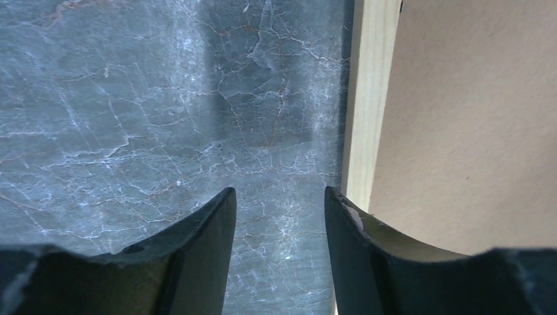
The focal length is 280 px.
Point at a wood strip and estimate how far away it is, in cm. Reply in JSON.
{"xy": [376, 12], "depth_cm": 12.5}
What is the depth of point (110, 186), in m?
0.170
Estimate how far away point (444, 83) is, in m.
0.148
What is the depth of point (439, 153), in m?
0.173
